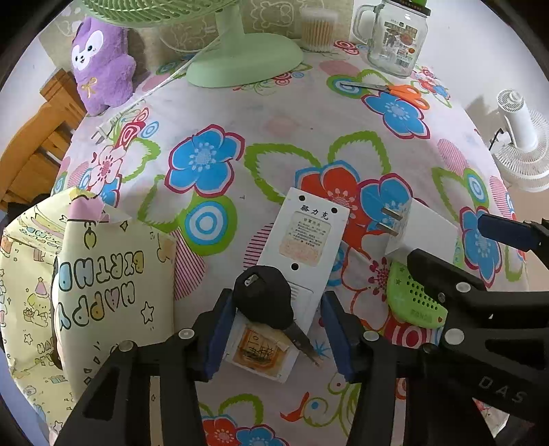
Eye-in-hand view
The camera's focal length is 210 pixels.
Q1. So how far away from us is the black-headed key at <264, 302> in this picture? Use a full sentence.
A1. The black-headed key at <264, 302> has a depth from the camera of 0.110 meters.

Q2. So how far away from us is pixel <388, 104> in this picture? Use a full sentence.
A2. Pixel <388, 104> has a depth from the camera of 0.189 meters.

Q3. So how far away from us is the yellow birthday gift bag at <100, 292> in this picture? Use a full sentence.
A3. The yellow birthday gift bag at <100, 292> has a depth from the camera of 0.067 meters.

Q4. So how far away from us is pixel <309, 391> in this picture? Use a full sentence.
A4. Pixel <309, 391> has a depth from the camera of 0.120 meters.

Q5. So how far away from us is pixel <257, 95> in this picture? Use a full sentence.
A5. Pixel <257, 95> has a depth from the camera of 0.198 meters.

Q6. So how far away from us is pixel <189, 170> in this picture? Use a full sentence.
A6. Pixel <189, 170> has a depth from the camera of 0.173 meters.

